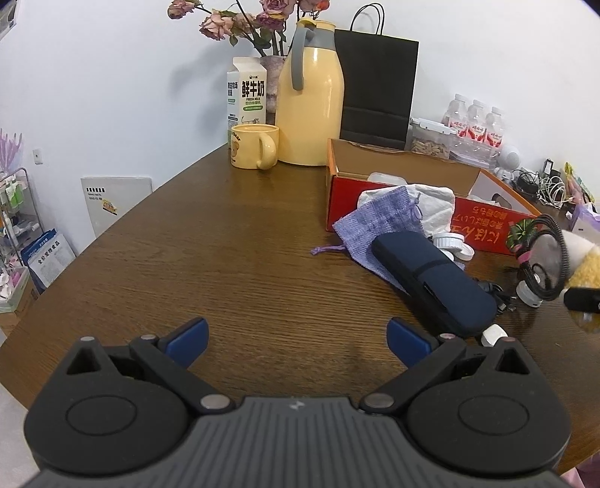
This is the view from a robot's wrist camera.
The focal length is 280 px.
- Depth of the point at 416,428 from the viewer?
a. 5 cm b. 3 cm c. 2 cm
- a. 5 cm
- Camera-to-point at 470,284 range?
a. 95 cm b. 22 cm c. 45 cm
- b. 22 cm
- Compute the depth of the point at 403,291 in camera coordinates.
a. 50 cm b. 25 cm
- b. 25 cm
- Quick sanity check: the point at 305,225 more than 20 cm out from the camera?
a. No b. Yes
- b. Yes
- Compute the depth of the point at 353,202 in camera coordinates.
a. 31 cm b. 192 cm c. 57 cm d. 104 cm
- a. 31 cm
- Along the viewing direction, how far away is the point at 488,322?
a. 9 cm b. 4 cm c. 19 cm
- c. 19 cm
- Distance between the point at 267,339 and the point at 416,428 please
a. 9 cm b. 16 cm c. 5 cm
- b. 16 cm
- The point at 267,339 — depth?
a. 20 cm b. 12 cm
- a. 20 cm
